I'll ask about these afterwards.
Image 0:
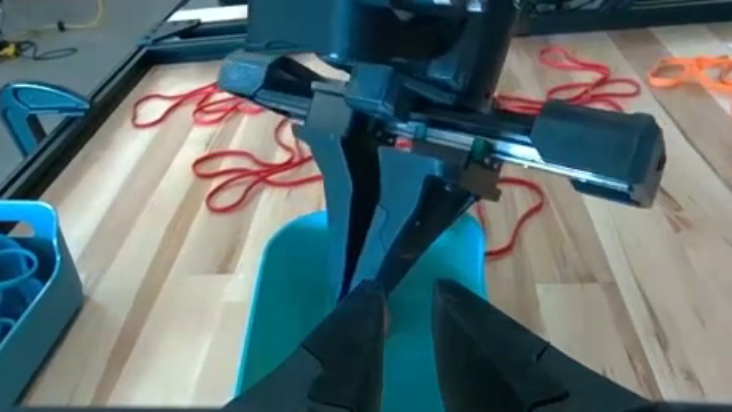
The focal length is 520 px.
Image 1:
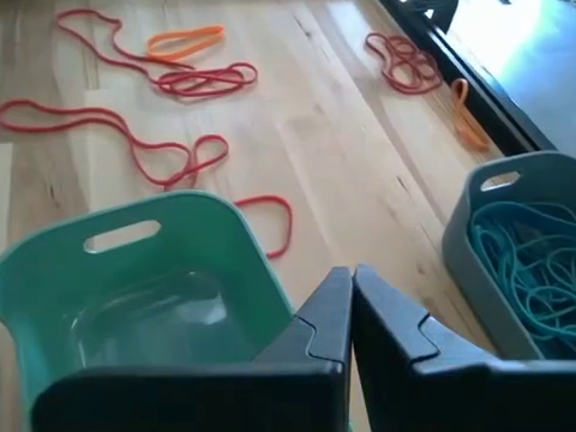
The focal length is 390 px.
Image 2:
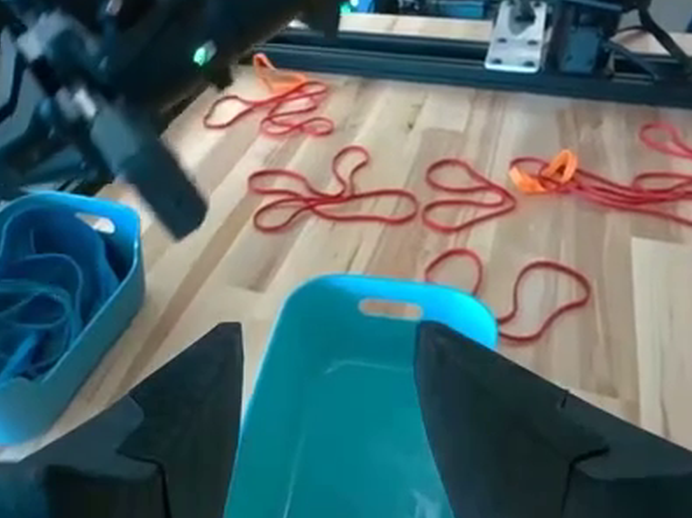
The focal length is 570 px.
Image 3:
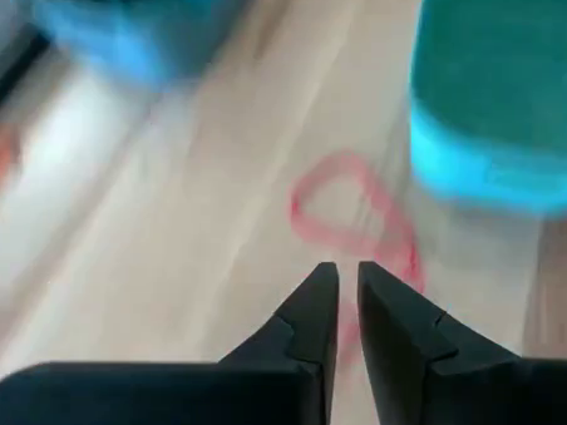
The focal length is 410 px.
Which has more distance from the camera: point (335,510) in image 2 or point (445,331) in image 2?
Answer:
point (335,510) in image 2
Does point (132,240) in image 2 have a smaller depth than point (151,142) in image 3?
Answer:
No.
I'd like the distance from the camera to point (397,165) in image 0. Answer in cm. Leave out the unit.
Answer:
18.4
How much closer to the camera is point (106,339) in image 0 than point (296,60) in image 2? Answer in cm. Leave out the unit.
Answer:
33.4
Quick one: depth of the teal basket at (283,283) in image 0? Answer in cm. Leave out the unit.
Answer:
25.1
